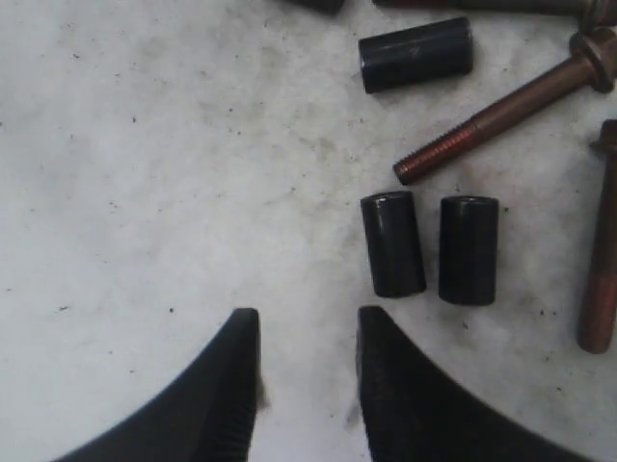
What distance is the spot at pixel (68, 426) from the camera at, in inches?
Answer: 8
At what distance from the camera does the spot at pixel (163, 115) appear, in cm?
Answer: 18
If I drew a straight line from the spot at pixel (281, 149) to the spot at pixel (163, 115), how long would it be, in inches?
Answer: 2
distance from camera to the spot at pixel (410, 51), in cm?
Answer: 15
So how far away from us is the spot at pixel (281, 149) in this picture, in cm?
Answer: 17
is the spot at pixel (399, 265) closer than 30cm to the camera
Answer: Yes
